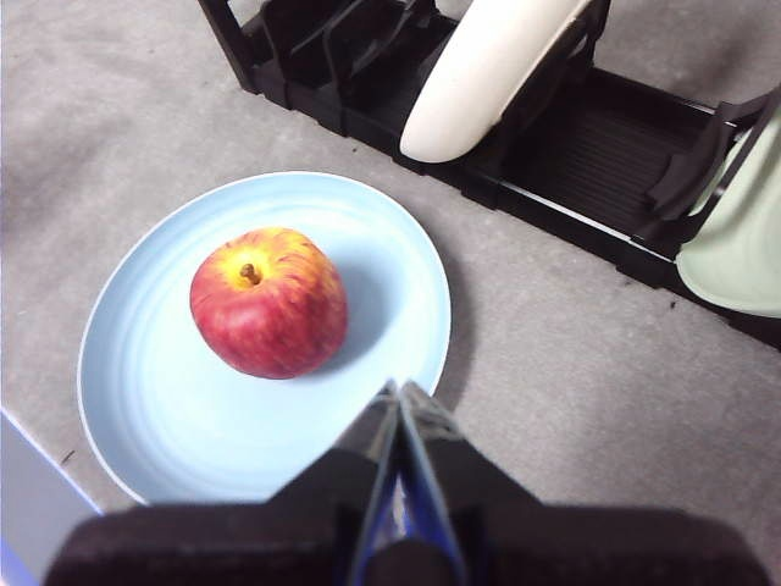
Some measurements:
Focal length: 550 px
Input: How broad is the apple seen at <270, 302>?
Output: roughly 68 millimeters
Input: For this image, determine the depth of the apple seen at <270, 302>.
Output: roughly 243 millimeters
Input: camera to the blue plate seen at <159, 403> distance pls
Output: roughly 296 millimeters
